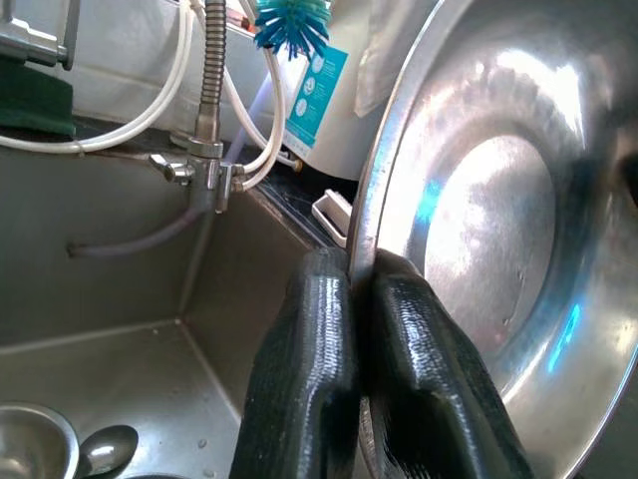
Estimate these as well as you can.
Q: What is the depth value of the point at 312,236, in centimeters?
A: 36.1 centimeters.
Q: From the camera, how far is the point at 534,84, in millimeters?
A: 149 millimeters.
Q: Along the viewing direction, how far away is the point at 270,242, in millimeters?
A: 387 millimeters.
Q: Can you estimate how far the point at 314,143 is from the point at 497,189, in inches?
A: 11.7 inches.
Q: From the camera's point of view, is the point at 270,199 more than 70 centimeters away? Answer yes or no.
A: No.
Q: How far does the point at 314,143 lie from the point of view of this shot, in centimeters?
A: 43.1 centimeters.
